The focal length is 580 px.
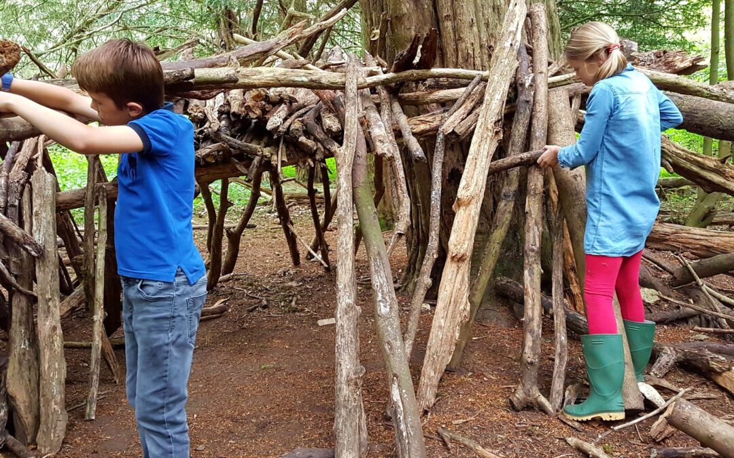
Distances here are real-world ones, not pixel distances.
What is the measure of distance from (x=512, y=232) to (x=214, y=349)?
237 centimetres

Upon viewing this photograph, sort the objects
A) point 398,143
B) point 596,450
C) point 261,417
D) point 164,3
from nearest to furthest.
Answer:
point 596,450 → point 261,417 → point 398,143 → point 164,3

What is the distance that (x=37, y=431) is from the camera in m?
2.74

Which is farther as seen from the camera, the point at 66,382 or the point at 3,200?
the point at 66,382

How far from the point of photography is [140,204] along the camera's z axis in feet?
6.42

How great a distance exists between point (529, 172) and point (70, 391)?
3013 millimetres

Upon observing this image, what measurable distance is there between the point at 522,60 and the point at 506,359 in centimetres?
192

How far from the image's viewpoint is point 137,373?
205cm

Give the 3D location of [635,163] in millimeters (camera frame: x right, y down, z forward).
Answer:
(1289, -317, 2766)

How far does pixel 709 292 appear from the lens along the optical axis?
416cm

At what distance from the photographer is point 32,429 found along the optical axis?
107 inches

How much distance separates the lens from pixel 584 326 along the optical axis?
12.3ft

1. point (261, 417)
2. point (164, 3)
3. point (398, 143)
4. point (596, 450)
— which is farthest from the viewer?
point (164, 3)

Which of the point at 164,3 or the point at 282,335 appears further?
the point at 164,3

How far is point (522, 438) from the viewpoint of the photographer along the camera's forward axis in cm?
274

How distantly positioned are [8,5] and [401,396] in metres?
8.26

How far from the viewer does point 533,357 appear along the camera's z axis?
303 centimetres

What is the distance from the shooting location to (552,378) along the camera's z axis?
3.26m

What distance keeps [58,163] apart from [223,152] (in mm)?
8997

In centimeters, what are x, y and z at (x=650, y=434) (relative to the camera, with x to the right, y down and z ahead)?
(134, 98, 273)

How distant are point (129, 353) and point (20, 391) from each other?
3.23ft

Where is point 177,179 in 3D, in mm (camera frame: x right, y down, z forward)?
(-661, -173, 2002)

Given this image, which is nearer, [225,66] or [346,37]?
[225,66]
